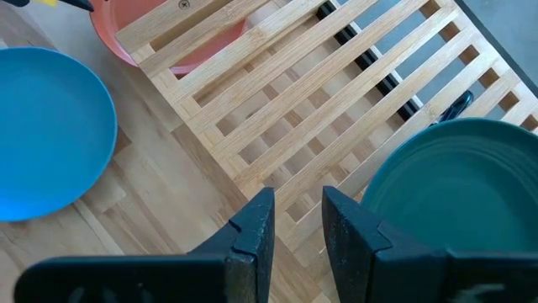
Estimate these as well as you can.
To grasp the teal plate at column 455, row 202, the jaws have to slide right.
